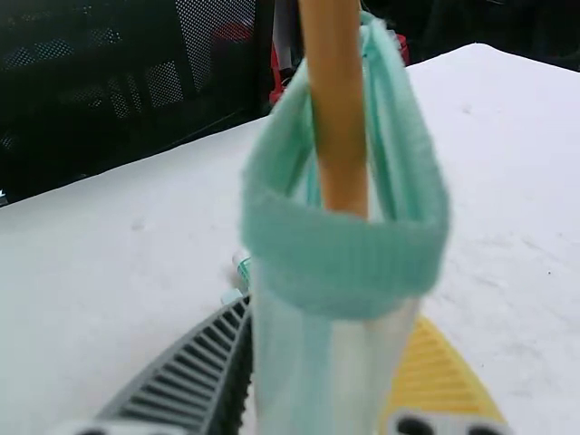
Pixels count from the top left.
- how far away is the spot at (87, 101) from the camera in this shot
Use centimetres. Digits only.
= 56.6
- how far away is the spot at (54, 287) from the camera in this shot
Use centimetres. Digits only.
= 34.3
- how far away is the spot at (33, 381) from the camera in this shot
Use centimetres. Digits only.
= 28.0
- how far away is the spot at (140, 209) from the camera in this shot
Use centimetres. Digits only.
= 41.0
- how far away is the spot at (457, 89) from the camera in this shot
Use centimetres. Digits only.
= 58.9
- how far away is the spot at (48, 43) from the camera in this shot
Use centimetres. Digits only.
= 49.4
